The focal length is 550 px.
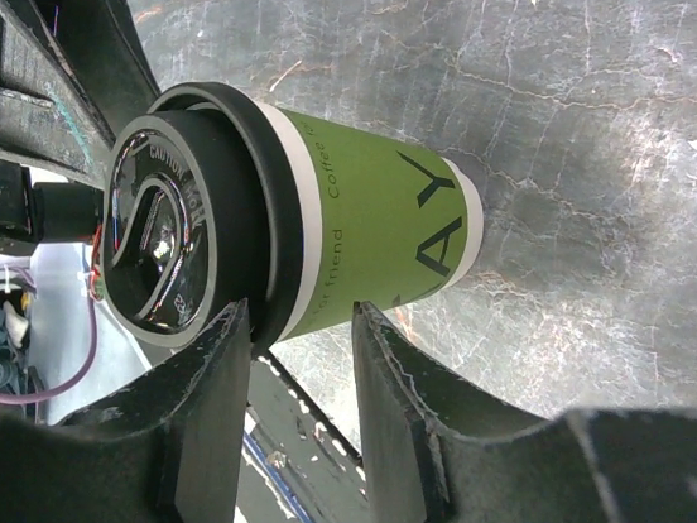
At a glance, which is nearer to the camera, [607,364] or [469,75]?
[607,364]

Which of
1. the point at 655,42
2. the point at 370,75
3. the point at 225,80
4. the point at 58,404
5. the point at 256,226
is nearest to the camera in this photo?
the point at 256,226

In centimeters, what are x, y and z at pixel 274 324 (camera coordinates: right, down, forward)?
(-2.1, 1.8, 15.5)

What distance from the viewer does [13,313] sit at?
835 mm

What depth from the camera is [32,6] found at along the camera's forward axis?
17.6cm

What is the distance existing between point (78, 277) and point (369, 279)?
22.38 inches

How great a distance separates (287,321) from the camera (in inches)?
6.25

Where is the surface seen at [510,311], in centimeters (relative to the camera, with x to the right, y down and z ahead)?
(6.3, 1.9, 21.9)

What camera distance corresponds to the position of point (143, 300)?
174 millimetres

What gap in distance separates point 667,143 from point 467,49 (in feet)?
0.29

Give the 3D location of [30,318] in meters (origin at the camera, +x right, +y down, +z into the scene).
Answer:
(-0.508, 0.092, 0.834)

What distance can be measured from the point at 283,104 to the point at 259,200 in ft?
0.62

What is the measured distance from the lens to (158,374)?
0.09 m

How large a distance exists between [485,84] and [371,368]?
157 millimetres

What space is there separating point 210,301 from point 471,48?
0.507ft

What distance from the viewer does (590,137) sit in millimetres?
193

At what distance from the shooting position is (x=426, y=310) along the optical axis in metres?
0.25

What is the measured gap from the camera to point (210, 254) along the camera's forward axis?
141mm

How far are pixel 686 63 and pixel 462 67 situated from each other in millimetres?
82

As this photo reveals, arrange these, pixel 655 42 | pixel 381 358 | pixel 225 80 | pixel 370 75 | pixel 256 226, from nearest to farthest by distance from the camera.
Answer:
1. pixel 381 358
2. pixel 256 226
3. pixel 655 42
4. pixel 370 75
5. pixel 225 80

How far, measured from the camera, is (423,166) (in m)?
0.20

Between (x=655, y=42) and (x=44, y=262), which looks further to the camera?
(x=44, y=262)

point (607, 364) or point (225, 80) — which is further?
point (225, 80)
